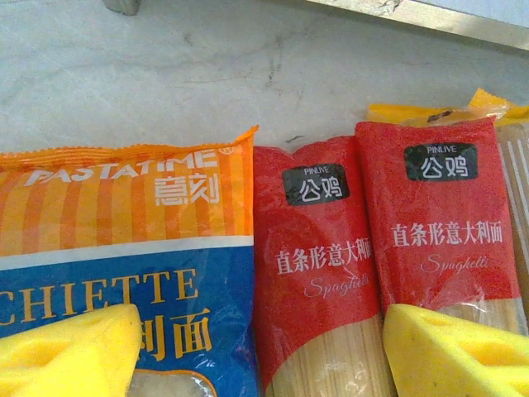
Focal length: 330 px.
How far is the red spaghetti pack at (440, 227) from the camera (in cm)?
18.7
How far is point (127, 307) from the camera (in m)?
0.086
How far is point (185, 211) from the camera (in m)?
0.134
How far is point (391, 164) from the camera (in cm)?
18.0
